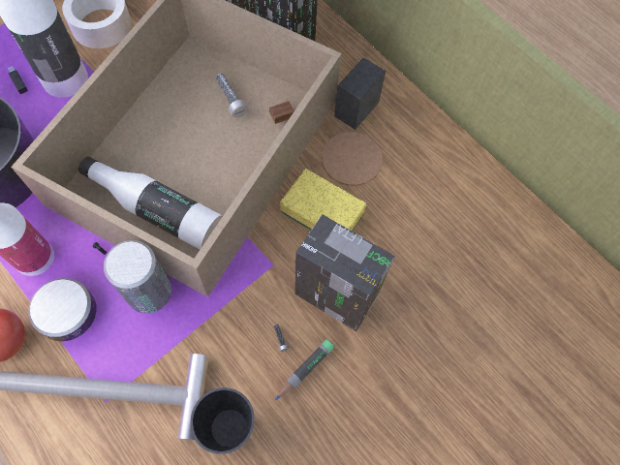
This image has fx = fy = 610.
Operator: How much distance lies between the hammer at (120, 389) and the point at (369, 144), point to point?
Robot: 53.1 cm
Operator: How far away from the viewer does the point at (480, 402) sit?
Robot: 83.8 cm
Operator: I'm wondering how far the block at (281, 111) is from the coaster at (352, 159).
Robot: 14.1 cm
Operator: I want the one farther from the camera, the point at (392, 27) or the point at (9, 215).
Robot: the point at (392, 27)
